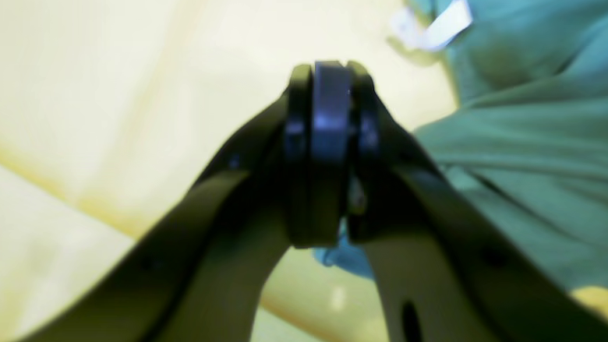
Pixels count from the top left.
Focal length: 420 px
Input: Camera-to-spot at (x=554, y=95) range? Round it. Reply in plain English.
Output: 15 cm, roughly.
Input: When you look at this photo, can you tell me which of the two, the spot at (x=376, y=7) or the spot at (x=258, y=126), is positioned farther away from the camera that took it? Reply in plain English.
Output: The spot at (x=376, y=7) lies farther out.
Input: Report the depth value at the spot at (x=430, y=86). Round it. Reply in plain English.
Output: Estimated at 16 cm.
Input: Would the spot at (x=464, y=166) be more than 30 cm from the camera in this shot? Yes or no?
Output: no
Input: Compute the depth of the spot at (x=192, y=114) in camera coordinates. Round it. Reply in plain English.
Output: I'd estimate 17 cm.
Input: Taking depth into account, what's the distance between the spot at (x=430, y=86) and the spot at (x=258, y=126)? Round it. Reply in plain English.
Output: roughly 9 cm
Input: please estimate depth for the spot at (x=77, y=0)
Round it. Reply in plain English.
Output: Approximately 18 cm.
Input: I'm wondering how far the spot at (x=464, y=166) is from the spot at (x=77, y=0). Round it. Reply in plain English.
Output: Straight line: 17 cm.
